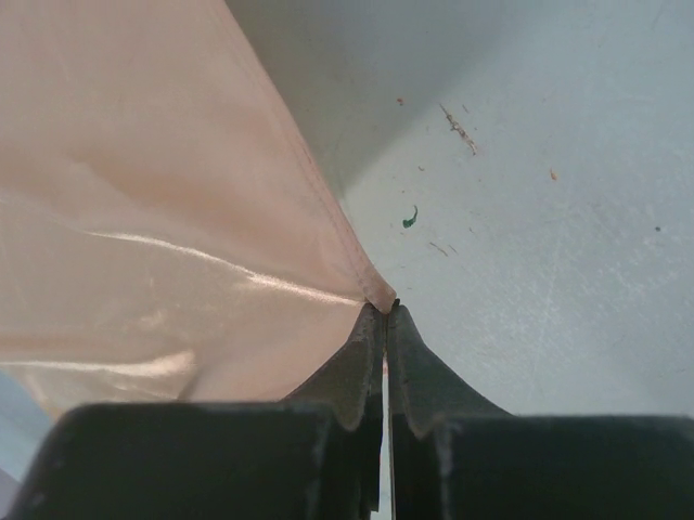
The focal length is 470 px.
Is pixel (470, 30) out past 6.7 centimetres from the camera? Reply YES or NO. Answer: YES
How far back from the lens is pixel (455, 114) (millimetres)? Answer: 176 millimetres
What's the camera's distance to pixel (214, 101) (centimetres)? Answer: 20.1 centimetres
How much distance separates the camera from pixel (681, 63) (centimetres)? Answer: 13.7 centimetres
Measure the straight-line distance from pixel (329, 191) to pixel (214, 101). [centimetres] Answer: 6.0 centimetres
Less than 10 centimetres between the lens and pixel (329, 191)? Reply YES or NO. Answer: NO
